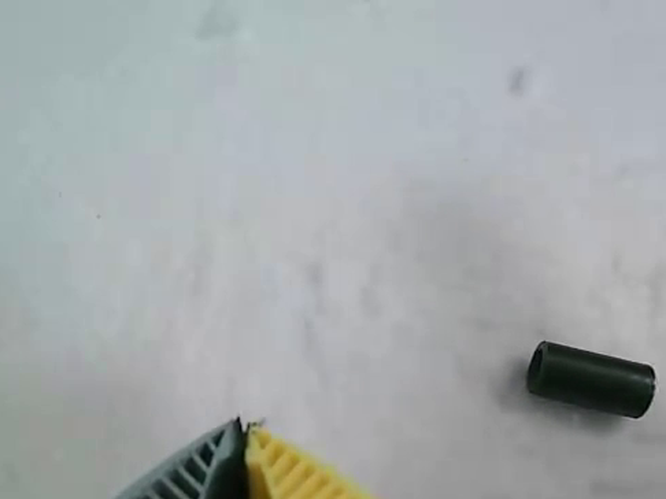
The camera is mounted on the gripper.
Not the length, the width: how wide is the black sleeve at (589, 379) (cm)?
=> 1.9 centimeters
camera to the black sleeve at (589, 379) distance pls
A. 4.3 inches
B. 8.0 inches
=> B
